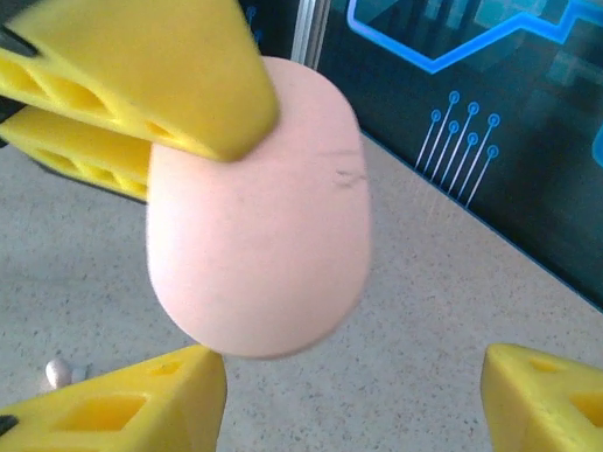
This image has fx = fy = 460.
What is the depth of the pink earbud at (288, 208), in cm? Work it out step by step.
Actual size ~ 3.9 cm
Edge pixels: (147, 208), (369, 208)
Apparent size = 369 - 147 = 222 px
Depth = focal length * actual size / apparent size = 460 * 3.9 / 222 = 8.1 cm
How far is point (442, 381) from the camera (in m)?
0.406
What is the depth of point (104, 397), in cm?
7.0
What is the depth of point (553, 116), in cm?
56.4
